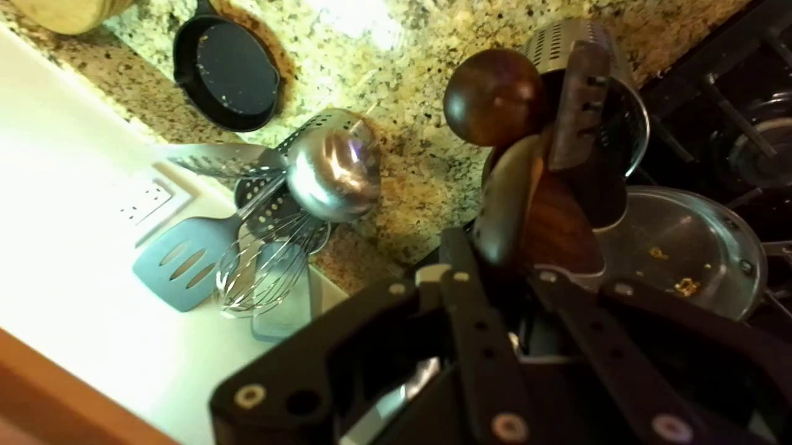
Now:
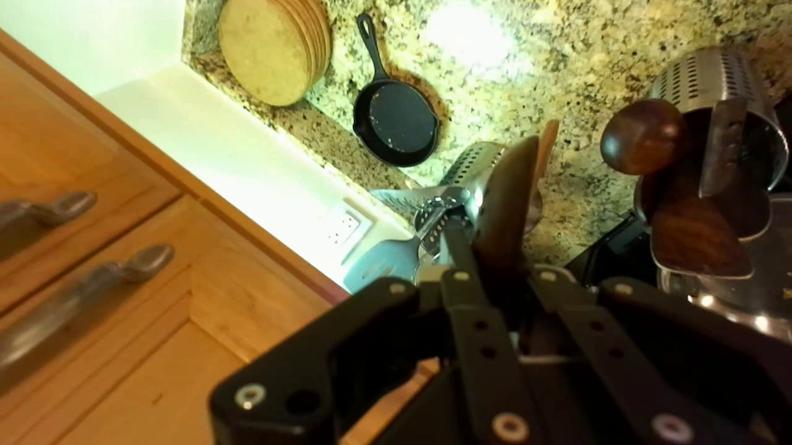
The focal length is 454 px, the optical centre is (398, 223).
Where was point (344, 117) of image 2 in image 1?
[165, 62]
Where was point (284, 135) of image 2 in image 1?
[72, 73]
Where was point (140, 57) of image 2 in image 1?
out of view
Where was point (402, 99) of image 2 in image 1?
[237, 45]
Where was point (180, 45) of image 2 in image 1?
out of view
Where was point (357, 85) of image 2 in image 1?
[180, 21]
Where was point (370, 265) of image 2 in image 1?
[171, 248]
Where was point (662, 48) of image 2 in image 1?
[529, 13]
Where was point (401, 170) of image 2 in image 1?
[239, 137]
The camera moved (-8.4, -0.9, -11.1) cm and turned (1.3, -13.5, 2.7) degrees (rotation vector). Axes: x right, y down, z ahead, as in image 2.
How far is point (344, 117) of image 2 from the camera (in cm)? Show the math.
Same point in image 1: (165, 62)
Lens distortion: small
With the camera's turn undone = (165, 62) rotated by (-1.3, 13.5, -2.7) degrees = (283, 94)
Shift in x = 283 − 344 = -61 px
Pixels from centre = 283 − 398 = -115 px
Depth = (focal length × move right − pixels from centre × move ahead) / shift = (454 × (-8.4) − (-115) × (-11.1)) / (-61) = (-3813.6 − 1276.5) / (-61) = -5090.1 / (-61) = 83.4 cm
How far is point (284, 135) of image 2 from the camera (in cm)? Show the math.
Same point in image 1: (72, 73)
Lens distortion: small
With the camera's turn undone = (72, 73) rotated by (-1.3, 13.5, -2.7) degrees = (209, 113)
Shift in x = 209 − 284 = -75 px
Pixels from centre = 209 − 398 = -189 px
Depth = (focal length × move right − pixels from centre × move ahead) / shift = (454 × (-8.4) − (-189) × (-11.1)) / (-75) = (-3813.6 − 2097.9) / (-75) = -5911.5 / (-75) = 78.8 cm
